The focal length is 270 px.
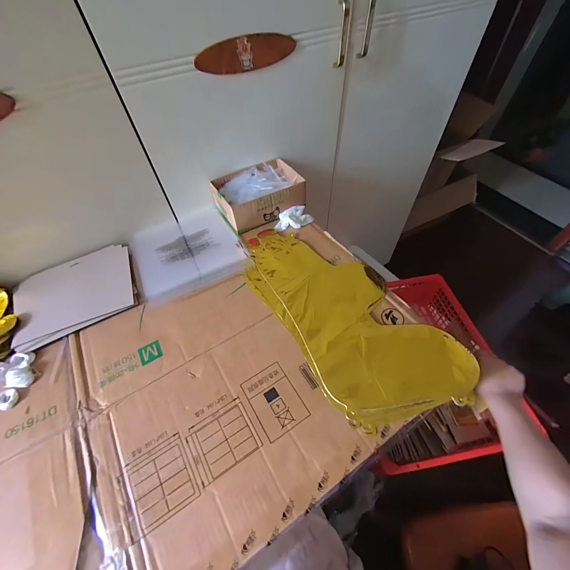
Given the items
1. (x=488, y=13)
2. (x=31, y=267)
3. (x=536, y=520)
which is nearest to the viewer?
(x=536, y=520)

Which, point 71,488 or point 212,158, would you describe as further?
point 212,158

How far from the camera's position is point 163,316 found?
1.542 feet

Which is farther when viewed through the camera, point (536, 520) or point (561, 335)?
point (561, 335)

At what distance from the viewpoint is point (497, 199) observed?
186.3cm

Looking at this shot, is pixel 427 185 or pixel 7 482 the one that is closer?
pixel 7 482

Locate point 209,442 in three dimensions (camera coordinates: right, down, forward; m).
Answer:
(-0.100, 0.210, 0.359)

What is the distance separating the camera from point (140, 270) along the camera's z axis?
54.0 centimetres

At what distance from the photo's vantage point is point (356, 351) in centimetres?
41.7

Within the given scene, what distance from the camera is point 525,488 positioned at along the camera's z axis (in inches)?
13.02

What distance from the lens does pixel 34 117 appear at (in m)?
0.41

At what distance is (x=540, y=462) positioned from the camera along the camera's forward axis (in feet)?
1.13

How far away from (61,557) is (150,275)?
0.40 metres

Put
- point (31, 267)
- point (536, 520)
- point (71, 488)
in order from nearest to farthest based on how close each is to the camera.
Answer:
point (536, 520) → point (71, 488) → point (31, 267)

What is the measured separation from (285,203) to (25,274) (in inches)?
21.87

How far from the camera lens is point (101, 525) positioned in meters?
0.32

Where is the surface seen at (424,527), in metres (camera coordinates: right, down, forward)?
(0.288, 0.503, 0.557)

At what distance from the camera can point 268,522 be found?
0.31 meters

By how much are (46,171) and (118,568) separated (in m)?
0.63

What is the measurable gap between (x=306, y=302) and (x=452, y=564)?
589mm

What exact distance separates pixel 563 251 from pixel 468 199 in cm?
65.3

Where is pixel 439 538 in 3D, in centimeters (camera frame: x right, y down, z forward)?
(31.1, 51.2, 54.3)

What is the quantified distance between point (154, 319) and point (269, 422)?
0.26 m
